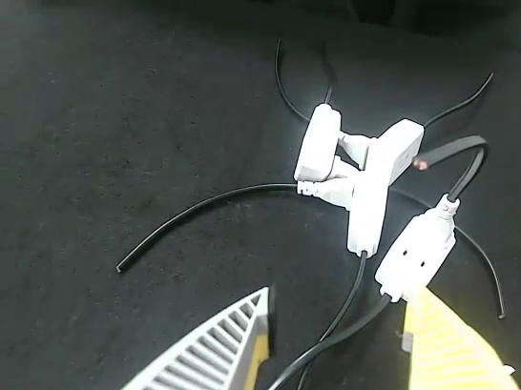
Operator: Report the depth value at the white plug near (416, 255).
Robot: 10.0 inches.
Operator: Give your best guess for how wide the white plug near (416, 255) is.
Robot: 1.1 inches.
Operator: Please, the length of the white plug near (416, 255)?
Robot: 2.4 inches.
